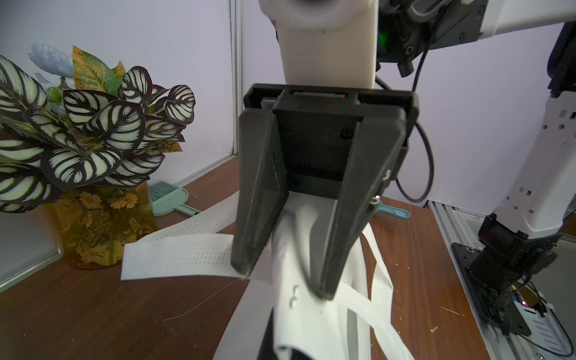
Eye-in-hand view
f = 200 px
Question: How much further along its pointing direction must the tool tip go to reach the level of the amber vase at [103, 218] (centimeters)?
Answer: Around 20.1 cm.

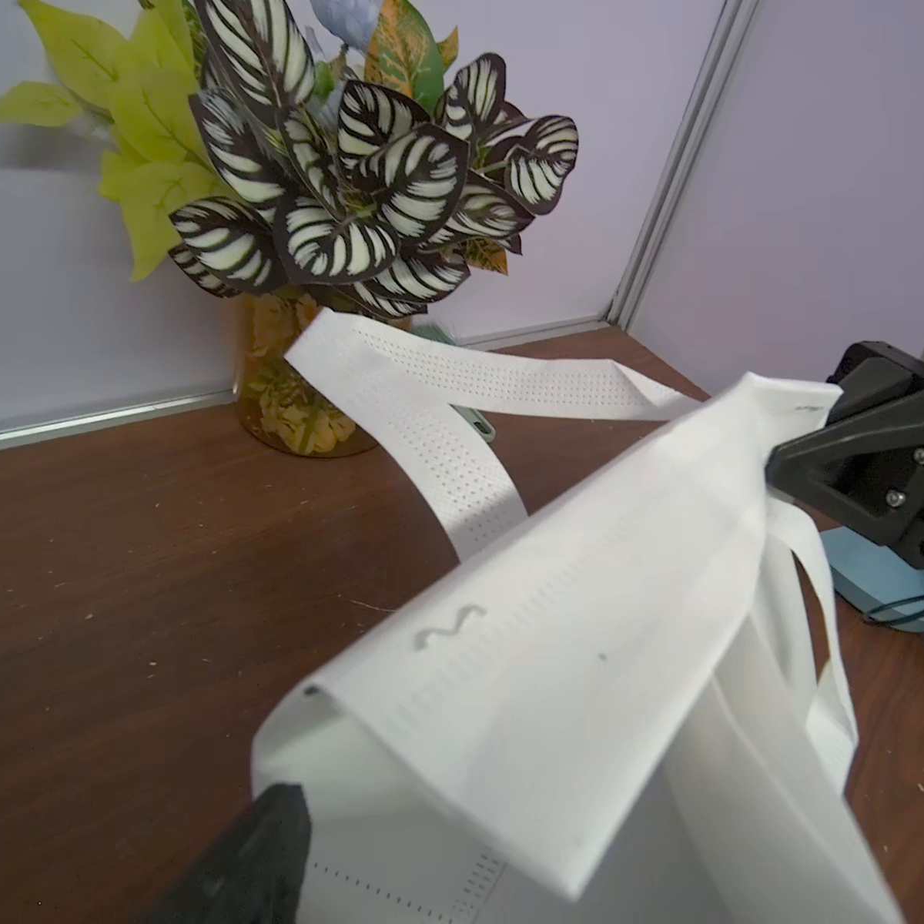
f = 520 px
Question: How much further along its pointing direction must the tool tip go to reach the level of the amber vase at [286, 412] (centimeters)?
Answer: Around 35.0 cm.

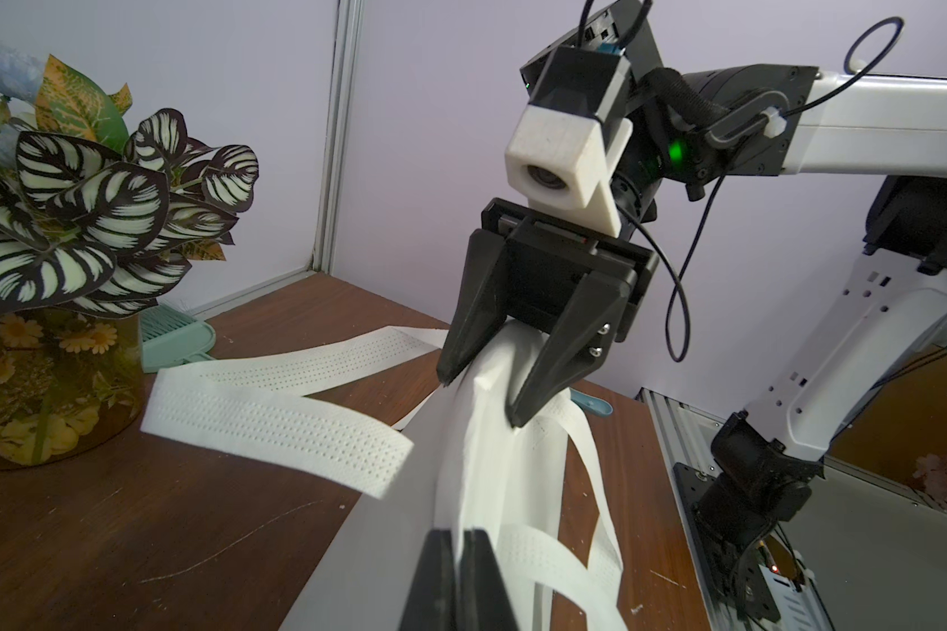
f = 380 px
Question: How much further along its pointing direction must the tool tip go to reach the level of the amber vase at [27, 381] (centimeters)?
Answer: Around 17.9 cm.

